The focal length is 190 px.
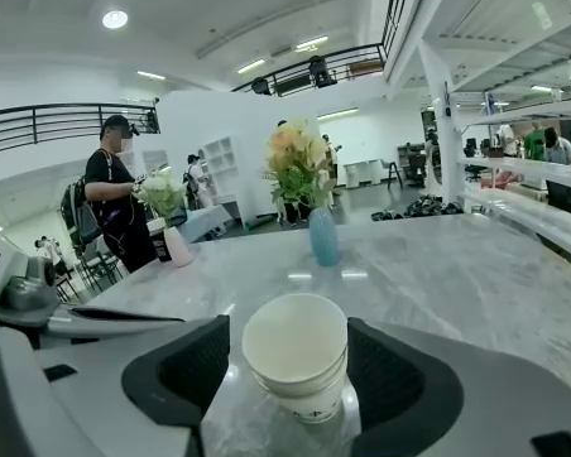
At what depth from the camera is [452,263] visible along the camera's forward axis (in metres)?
0.28

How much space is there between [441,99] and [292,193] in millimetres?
2841

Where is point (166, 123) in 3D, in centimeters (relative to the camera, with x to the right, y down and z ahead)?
(-280.4, -248.5, 371.3)

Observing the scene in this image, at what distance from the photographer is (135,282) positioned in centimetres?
51.6

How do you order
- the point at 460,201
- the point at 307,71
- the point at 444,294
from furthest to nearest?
1. the point at 307,71
2. the point at 460,201
3. the point at 444,294

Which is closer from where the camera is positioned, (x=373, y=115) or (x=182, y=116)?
(x=182, y=116)

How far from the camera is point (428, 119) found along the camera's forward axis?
389.9 centimetres

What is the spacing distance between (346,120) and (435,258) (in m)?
5.37

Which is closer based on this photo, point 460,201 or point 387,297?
point 387,297

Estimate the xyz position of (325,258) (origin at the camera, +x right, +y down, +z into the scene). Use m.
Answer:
(0.080, 0.060, 0.379)

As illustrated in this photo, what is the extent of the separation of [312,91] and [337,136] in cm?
136.9

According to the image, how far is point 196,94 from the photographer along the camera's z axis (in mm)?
3413

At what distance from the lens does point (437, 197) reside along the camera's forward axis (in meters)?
2.43

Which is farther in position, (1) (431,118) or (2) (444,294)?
(1) (431,118)

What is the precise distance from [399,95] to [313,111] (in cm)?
286.3

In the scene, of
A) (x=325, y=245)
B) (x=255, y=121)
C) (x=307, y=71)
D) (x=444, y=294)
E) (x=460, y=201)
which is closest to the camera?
(x=444, y=294)

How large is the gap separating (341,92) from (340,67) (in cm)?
70.6

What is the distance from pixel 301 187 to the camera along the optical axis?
0.36 m

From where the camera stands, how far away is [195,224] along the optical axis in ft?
4.86

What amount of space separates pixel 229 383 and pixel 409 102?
6109mm

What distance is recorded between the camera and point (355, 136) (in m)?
4.67

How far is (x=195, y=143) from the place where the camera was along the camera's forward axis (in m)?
3.72

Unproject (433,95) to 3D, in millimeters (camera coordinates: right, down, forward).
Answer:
(1905, -1702, 1779)
